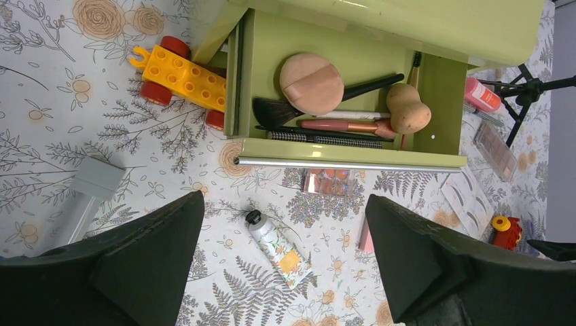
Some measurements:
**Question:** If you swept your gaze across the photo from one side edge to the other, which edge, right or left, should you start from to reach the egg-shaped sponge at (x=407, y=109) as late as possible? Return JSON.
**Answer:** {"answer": "left"}

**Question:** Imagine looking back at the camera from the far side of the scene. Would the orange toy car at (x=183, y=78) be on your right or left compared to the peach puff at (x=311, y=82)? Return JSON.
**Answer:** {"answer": "right"}

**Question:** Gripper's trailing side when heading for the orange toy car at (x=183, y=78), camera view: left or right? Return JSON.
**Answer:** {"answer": "right"}

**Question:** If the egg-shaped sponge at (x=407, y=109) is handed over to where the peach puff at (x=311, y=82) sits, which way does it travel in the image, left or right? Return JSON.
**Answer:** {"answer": "left"}

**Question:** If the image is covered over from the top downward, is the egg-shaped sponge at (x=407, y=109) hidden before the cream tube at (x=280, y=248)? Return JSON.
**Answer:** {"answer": "yes"}

